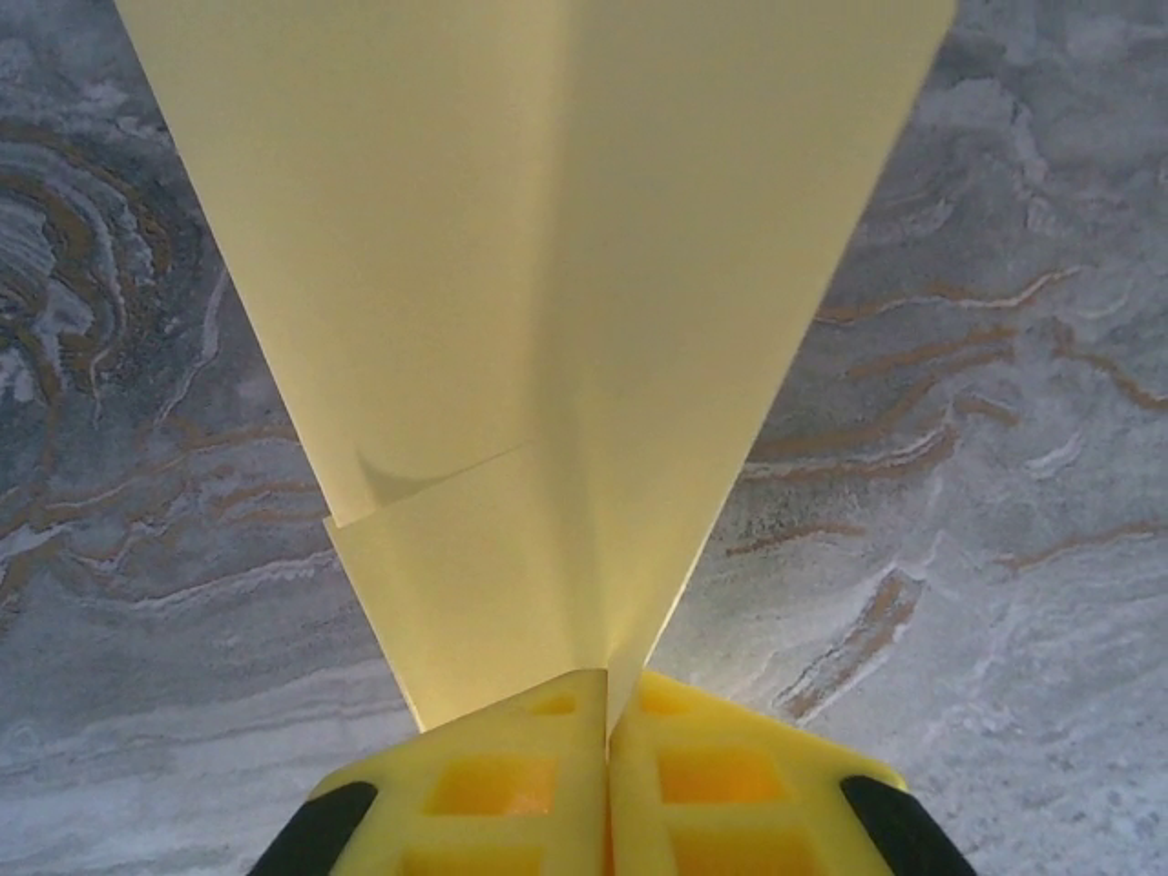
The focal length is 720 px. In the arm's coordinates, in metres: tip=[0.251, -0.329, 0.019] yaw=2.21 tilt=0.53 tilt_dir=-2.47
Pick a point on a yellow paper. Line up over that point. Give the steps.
Yellow paper: pixel (533, 236)
Going straight down, the gripper lands at: (603, 702)
Error right in the image ≈ -0.009 m
Error up in the image ≈ 0.064 m
Image right, in the arm's axes = (cos(yaw), sin(yaw)) = (cos(2.21), sin(2.21)) = (-0.597, 0.803)
Image up, in the arm's axes = (-sin(yaw), cos(yaw)) = (-0.803, -0.597)
Move = error right × image right + error up × image up = -0.009 × (-0.597, 0.803) + 0.064 × (-0.803, -0.597) = (-0.046, -0.045) m
New position = tip + move = (0.251, -0.329) + (-0.046, -0.045) = (0.205, -0.374) m
Length of the move = √((-0.046)² + (-0.045)²) = 0.064 m
Already lined up (within 0.02 m)? 0.064 ≥ 0.02, so no
